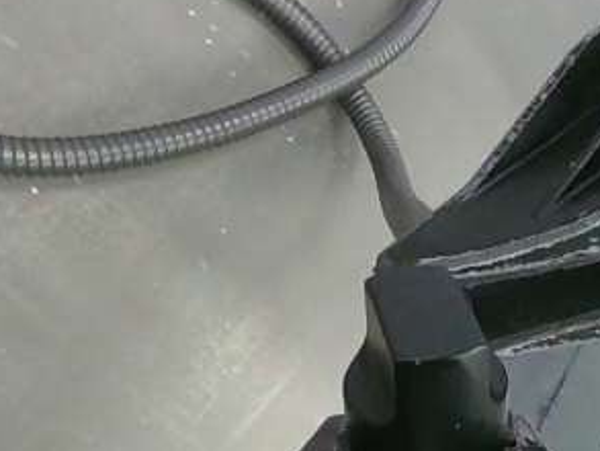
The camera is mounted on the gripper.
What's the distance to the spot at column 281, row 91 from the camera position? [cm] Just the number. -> 36.4
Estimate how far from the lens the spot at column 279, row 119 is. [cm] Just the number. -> 36.3
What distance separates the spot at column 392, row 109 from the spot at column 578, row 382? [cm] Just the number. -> 18.2
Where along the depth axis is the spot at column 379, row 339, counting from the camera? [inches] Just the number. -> 4.7
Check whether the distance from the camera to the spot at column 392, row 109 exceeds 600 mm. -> No.
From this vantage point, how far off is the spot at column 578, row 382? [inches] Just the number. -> 16.8
